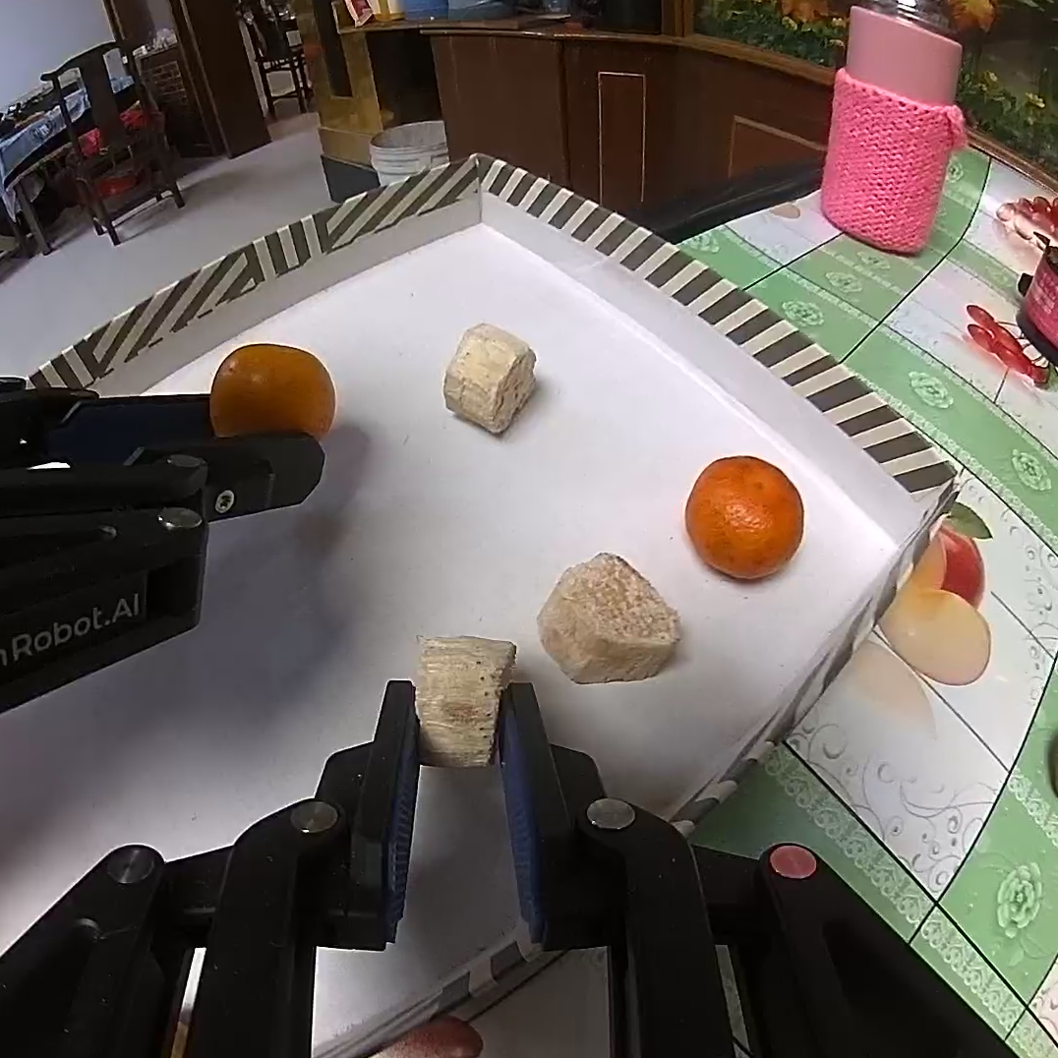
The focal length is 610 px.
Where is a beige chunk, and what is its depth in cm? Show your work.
Pixel: (605, 623)
Edge pixels: (562, 670), (649, 583)
Size in pixels = √((649 - 562)² + (670 - 583)²) = 123 px
Real size ≈ 2.9 cm
Depth = focal length · real size / size in pixels = 610 · 2.9 / 123 = 14.4 cm
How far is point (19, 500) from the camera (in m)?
0.075
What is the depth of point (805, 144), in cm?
81.5
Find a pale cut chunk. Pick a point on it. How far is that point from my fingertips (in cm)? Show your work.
Where the fingertips would meet: pixel (460, 710), depth ≈ 12.9 cm
Pale cut chunk: pixel (490, 375), depth ≈ 16.5 cm
Ahead = object depth - fingertip depth = 16.5 - 12.9 = 3.6 cm
Right of the fingertips ≈ 0.9 cm
Down from the fingertips ≈ -8.4 cm
Straight-line distance = √(ahead² + right² + down²) = √(3.6² + 0.9² + (-8.4)²) = 9.2 cm
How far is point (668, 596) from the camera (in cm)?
15.1
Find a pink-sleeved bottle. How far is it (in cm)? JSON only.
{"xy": [894, 140], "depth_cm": 20.2}
